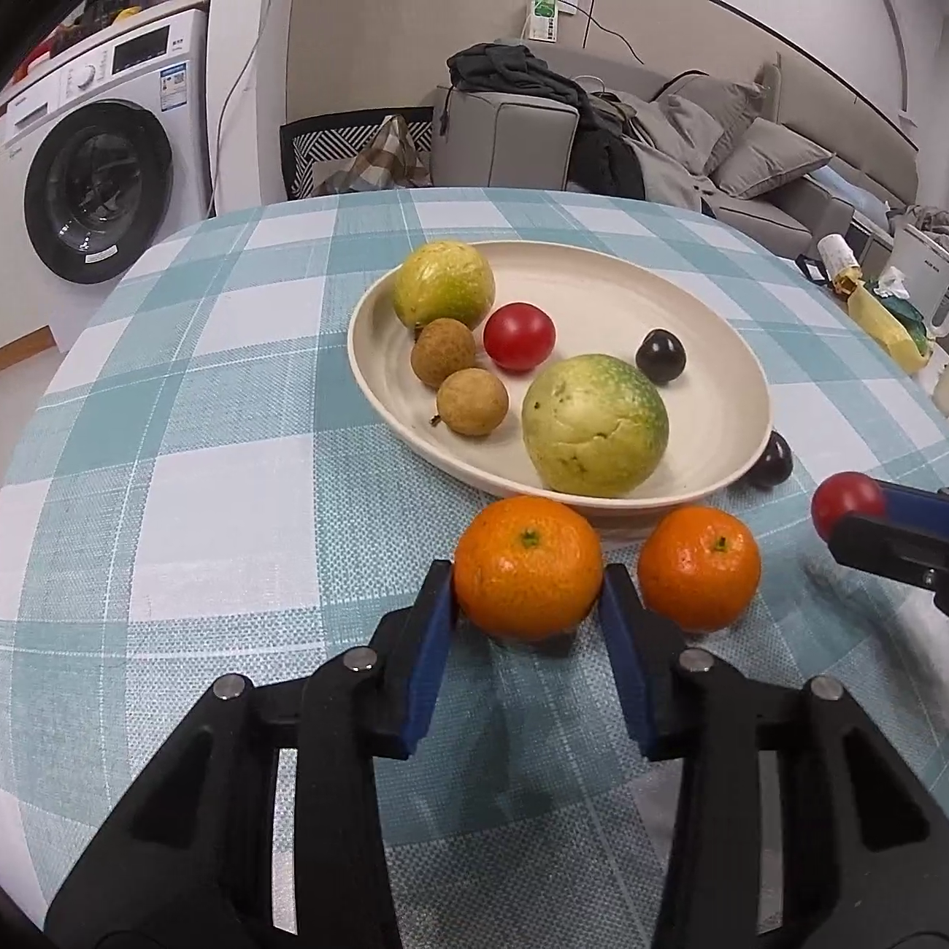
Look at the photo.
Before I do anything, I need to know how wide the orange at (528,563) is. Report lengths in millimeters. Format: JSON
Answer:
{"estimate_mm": 38}
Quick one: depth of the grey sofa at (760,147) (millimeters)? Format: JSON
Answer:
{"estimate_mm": 1077}
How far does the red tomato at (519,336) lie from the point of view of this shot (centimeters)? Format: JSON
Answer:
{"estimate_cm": 18.8}
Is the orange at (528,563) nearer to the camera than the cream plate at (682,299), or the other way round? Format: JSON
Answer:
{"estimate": "orange"}
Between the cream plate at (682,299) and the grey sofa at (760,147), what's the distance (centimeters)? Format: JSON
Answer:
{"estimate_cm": 142.6}
